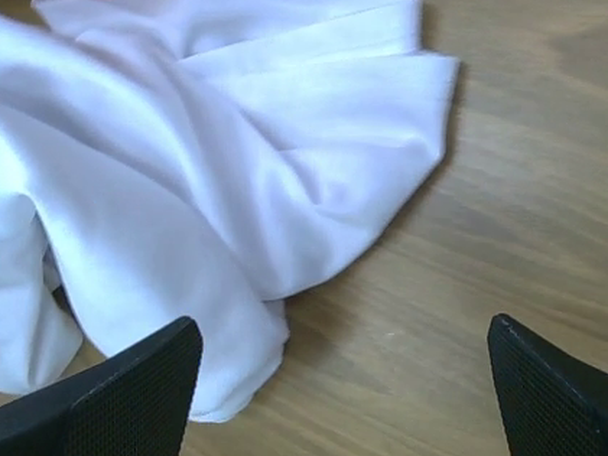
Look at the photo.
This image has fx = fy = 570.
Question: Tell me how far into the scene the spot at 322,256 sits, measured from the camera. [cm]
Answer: 22.6cm.

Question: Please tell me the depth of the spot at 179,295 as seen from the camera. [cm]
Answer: 21.0cm.

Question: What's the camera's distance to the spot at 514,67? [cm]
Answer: 20.4cm.

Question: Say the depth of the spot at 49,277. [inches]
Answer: 10.3in.

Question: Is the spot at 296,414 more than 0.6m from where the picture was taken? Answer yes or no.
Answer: No.

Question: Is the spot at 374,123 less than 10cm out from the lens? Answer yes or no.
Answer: No.

